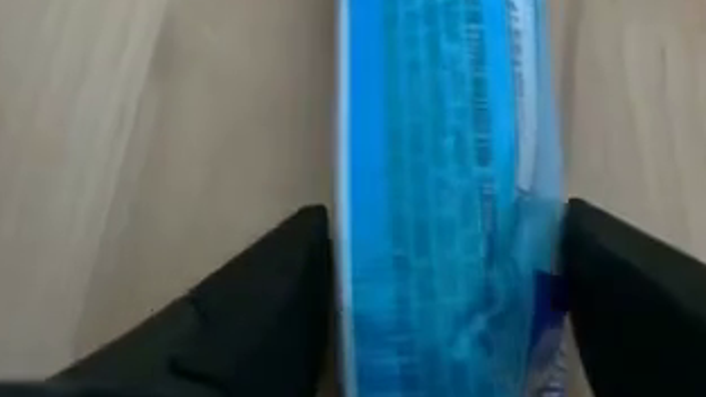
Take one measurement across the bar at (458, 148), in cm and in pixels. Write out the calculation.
True size ≈ 2.7 cm
Endpoints: (337, 157), (560, 142)
Size in the image = √((560 - 337)² + (157 - 142)²) = 224 px
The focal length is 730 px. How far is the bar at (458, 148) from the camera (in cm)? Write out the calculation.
Depth = focal length · true size / size in the image = 730 · 2.7 / 224 = 8.8 cm
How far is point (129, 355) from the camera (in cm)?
6.2
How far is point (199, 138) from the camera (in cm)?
10.4
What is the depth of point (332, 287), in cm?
9.7
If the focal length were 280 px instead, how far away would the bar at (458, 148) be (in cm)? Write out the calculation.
Depth = focal length · true size / size in the image = 280 · 2.7 / 224 = 3.4 cm
